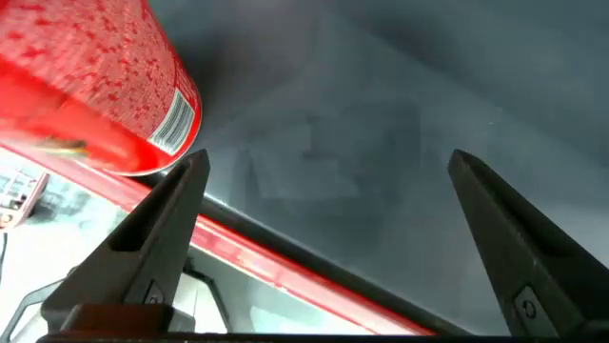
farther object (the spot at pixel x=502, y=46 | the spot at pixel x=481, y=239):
The spot at pixel x=502, y=46.
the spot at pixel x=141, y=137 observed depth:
12.8 centimeters.
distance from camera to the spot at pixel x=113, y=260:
7.6 centimeters.
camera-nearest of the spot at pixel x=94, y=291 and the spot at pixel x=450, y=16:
The spot at pixel x=94, y=291.
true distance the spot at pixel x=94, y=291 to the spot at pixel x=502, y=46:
26.2 centimeters.
